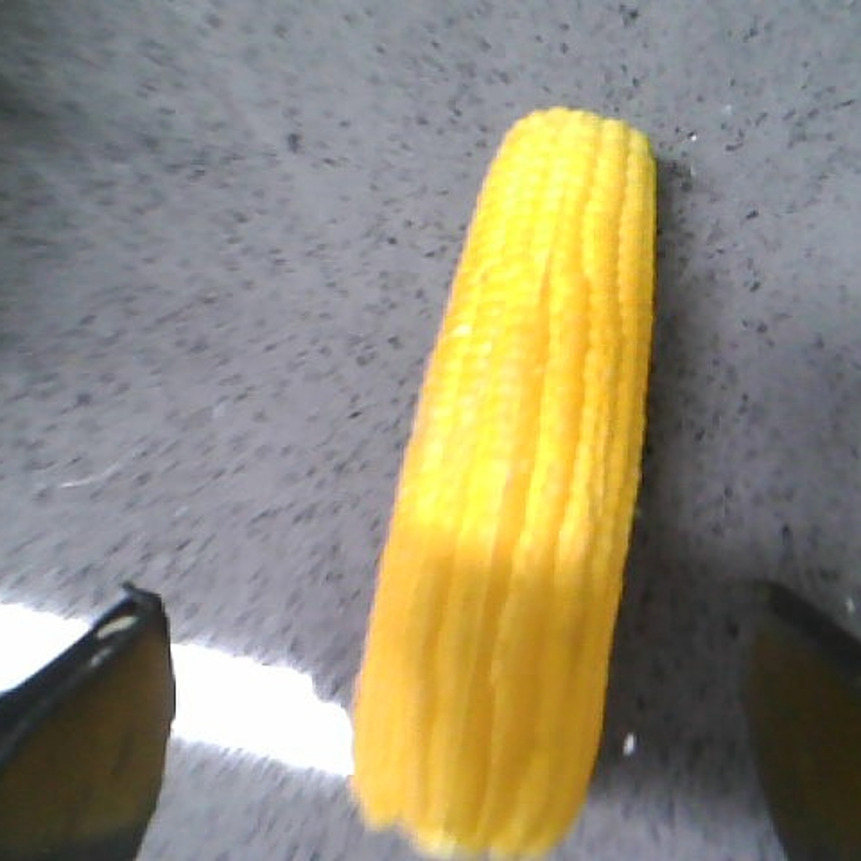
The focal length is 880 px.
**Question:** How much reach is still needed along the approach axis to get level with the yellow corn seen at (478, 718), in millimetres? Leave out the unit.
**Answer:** 34

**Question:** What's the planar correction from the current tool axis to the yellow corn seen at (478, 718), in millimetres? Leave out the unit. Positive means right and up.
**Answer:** [4, -39]

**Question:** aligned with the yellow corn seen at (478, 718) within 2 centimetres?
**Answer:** No

